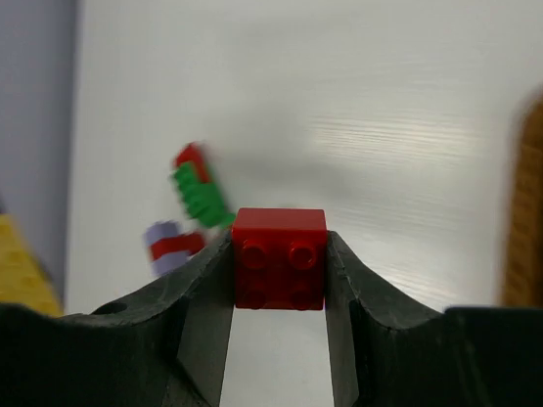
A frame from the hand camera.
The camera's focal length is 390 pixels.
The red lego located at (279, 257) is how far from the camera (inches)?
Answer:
5.3in.
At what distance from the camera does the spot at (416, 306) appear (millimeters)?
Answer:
76mm.
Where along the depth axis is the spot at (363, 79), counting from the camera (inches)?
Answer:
13.9in.
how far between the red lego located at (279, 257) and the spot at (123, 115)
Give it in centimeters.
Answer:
56.3cm.
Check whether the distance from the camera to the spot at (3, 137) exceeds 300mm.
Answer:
Yes.
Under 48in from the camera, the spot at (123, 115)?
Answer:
Yes.
